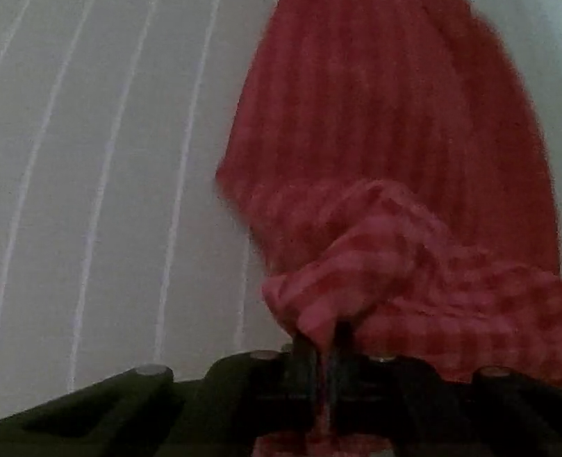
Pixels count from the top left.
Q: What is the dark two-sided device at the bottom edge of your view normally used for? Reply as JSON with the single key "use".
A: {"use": "gripping and holding objects"}
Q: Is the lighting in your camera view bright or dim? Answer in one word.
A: Dim
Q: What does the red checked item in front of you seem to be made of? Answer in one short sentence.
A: It seems to be made of soft woven fabric.
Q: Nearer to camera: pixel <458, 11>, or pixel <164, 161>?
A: Pixel <164, 161>.
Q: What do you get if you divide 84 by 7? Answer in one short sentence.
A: 84 divided by 7 is 12.
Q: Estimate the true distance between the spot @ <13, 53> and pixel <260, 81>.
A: 13.8 centimetres.
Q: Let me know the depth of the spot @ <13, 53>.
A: 23.7 centimetres.
